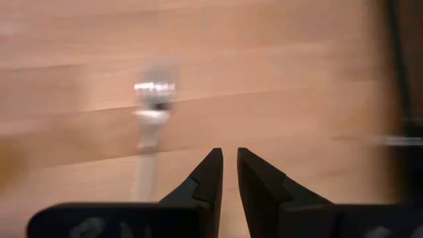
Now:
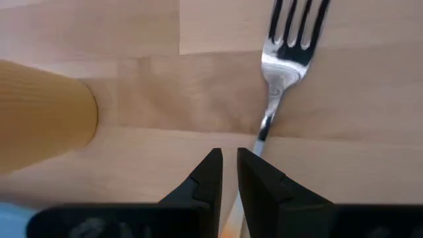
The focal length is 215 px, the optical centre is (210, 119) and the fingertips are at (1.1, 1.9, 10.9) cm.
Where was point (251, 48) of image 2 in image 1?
[131, 105]
